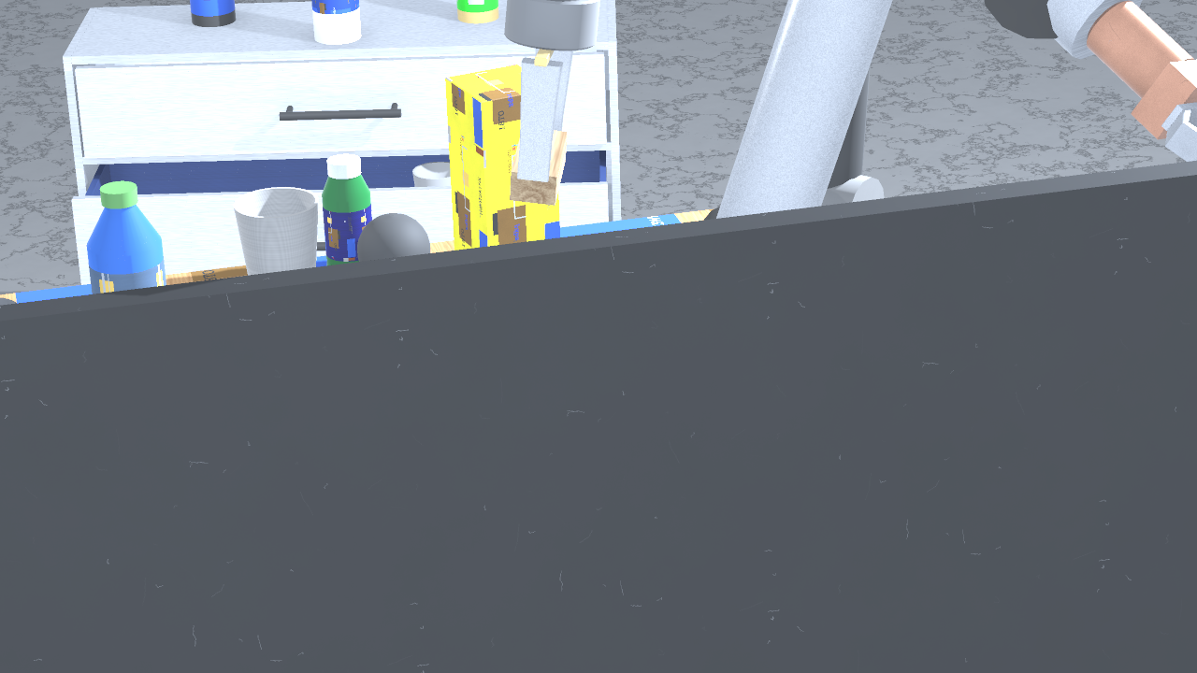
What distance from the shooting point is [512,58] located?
133.69 inches

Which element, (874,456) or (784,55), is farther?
(784,55)

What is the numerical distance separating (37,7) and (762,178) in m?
4.378

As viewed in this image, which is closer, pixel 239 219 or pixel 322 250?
pixel 239 219

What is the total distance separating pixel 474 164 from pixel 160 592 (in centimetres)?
92.9

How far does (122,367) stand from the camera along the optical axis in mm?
1345

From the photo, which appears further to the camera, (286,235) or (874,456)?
(286,235)

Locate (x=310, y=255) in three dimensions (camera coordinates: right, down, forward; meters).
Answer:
(-0.250, -0.070, 2.329)

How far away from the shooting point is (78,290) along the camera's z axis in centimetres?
242.0

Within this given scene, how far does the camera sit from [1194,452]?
1528 mm

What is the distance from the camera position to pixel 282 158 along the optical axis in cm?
346.3

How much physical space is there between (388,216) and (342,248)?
0.062m

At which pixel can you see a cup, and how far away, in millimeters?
(278, 229), 2296 millimeters

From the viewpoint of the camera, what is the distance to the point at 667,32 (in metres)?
5.669

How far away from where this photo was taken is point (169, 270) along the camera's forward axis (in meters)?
3.398

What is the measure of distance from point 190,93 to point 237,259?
0.221m

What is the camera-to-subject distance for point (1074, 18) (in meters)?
1.891

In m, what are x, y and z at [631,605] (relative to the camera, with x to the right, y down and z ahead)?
(0.018, 0.148, 1.475)
